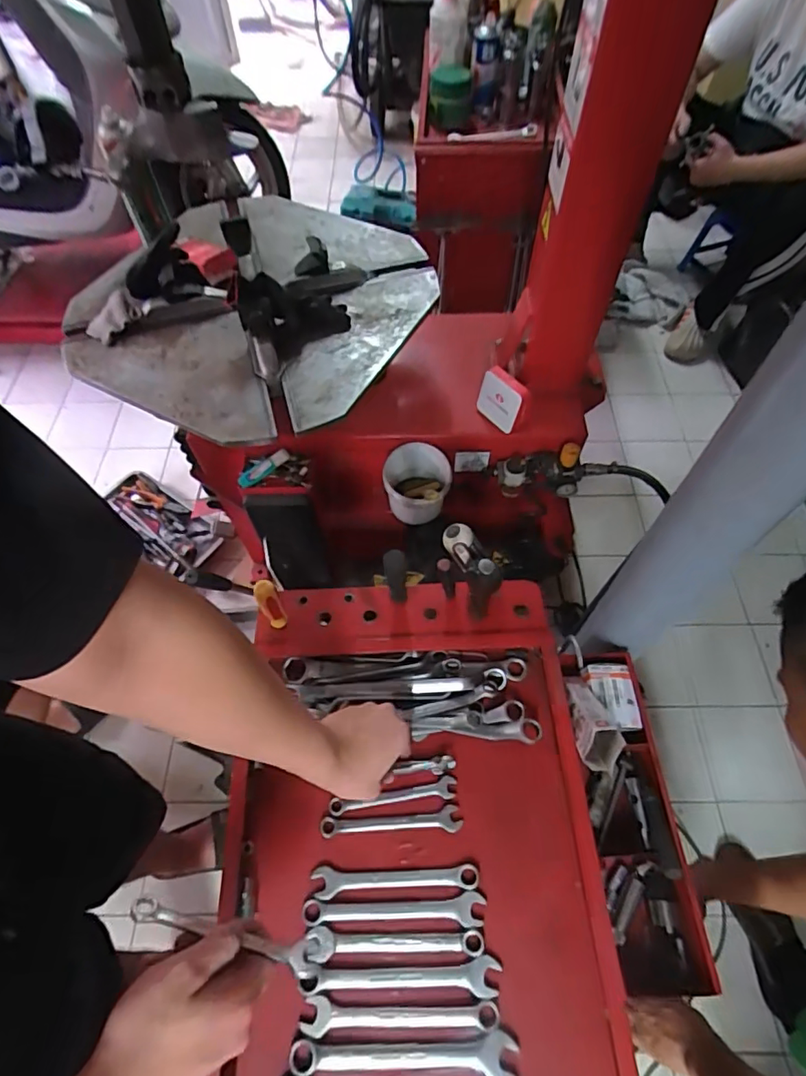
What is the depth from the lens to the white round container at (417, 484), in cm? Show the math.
Edge pixels: (417, 442), (417, 526)
True size parallel to the image plane ≈ 15.9 cm
Size in the image = 526 − 442 = 84 px
Focal length ≈ 540 px
Distance from the camera = focal length × true size / size in the image = 540 × 15.9 / 84 = 102.2 cm
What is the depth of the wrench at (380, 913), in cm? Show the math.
Edge pixels: (302, 909), (484, 909)
True size parallel to the image plane ≈ 17.7 cm
Size in the image = 484 − 302 = 182 px
Distance from the camera = focal length × true size / size in the image = 540 × 17.7 / 182 = 52.5 cm
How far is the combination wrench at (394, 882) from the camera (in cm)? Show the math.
Edge pixels: (312, 882), (479, 879)
True size parallel to the image plane ≈ 16.7 cm
Size in the image = √((479 − 312)² + (882 − 879)²) = 167 px
Distance from the camera = focal length × true size / size in the image = 540 × 16.7 / 167 = 54.0 cm
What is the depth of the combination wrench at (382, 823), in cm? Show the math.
Edge pixels: (320, 824), (462, 819)
True size parallel to the image plane ≈ 14.9 cm
Size in the image = √((462 − 320)² + (824 − 819)²) = 142 px
Distance from the camera = focal length × true size / size in the image = 540 × 14.9 / 142 = 56.7 cm
